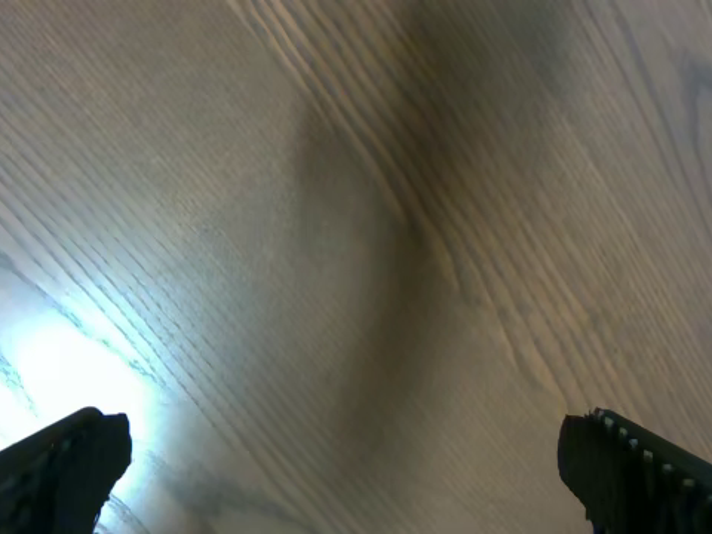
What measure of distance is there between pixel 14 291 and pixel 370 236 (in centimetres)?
21.2

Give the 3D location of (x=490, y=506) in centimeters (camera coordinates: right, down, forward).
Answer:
(10.2, 18.1, 36.4)

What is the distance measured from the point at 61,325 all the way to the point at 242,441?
0.427ft

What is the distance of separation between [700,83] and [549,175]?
15.1cm

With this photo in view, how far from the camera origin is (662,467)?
0.238 ft

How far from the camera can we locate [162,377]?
0.962 feet

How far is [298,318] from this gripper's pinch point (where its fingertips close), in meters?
0.219

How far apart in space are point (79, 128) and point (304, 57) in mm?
138

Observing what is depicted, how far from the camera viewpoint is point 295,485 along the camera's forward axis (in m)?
0.323

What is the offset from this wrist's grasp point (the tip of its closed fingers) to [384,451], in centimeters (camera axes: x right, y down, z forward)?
(2.3, 9.5, 24.2)

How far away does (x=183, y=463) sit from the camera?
0.302 m

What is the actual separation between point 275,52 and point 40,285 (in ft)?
0.635

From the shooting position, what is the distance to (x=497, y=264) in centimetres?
34.5

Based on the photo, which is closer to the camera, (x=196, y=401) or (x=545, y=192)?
(x=196, y=401)

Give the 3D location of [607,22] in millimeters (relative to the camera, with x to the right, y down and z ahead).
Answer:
(182, -176, 348)

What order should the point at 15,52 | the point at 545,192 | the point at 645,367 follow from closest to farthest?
the point at 15,52 → the point at 545,192 → the point at 645,367

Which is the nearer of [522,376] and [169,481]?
[169,481]

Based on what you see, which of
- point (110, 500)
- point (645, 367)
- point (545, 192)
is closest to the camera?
point (110, 500)

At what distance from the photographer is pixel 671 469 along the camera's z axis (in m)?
0.071

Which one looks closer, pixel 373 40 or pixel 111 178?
pixel 111 178

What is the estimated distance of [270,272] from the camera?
0.997 ft

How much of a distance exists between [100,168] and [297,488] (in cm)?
23.8

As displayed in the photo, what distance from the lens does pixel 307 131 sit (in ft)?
0.987

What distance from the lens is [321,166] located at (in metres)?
0.305

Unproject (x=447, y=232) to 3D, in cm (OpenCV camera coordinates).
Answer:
(6.2, -2.4, 33.2)

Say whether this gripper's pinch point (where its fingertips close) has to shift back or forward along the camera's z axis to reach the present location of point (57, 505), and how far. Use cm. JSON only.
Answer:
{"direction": "back", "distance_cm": 1.9}

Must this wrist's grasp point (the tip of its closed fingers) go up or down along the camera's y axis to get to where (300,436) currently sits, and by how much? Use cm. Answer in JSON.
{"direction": "down", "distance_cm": 7.9}
